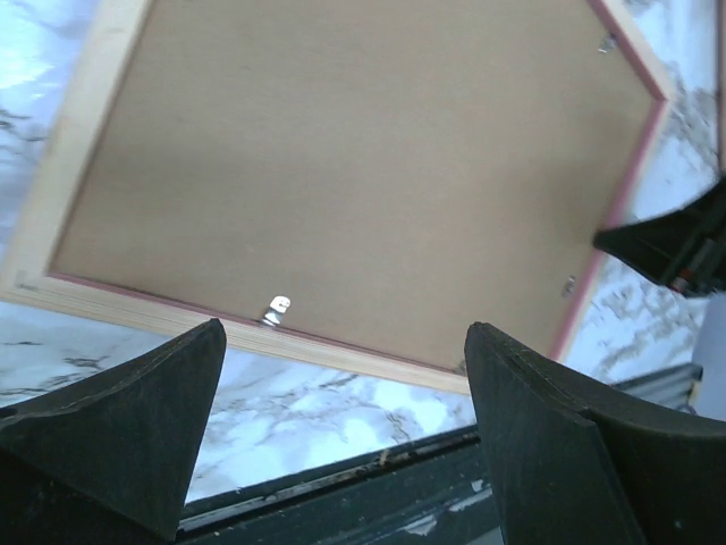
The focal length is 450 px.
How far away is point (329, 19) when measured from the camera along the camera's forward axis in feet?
0.80

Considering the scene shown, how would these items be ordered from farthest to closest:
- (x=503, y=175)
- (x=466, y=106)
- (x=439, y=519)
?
1. (x=439, y=519)
2. (x=503, y=175)
3. (x=466, y=106)

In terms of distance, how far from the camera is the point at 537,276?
403 millimetres

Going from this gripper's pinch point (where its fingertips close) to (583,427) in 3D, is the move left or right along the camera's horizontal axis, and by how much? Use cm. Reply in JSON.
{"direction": "right", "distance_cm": 4.2}

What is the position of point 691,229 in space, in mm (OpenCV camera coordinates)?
(259, -38, 350)

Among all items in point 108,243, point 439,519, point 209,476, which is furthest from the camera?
point 439,519

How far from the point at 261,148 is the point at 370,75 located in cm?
8.1

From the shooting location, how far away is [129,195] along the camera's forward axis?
0.699ft

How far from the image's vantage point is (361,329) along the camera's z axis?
0.31m

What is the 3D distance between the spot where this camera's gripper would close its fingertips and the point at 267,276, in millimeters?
126

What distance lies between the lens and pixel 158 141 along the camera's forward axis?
8.41 inches

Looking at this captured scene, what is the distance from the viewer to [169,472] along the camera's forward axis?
0.345ft

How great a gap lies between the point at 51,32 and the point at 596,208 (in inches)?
16.94

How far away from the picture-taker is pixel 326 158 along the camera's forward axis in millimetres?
262

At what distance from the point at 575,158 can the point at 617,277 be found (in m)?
0.18

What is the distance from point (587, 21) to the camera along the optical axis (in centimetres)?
35.3

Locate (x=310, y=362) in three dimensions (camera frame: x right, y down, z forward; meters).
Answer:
(-0.037, 0.057, 0.298)

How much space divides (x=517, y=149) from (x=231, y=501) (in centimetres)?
33.0

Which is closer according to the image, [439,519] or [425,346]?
[425,346]

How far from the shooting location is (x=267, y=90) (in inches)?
9.23

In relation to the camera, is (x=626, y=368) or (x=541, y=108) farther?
(x=626, y=368)

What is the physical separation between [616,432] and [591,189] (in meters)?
0.41

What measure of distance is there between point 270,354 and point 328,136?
0.451 feet

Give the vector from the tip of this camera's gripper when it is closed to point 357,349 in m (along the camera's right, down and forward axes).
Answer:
(0.001, 0.031, 0.165)

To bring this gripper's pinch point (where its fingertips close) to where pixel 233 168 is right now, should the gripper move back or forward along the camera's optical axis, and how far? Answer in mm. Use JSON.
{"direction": "forward", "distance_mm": 87}

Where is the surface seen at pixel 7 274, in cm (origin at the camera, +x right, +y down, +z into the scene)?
(-15.9, -0.2, 19.5)
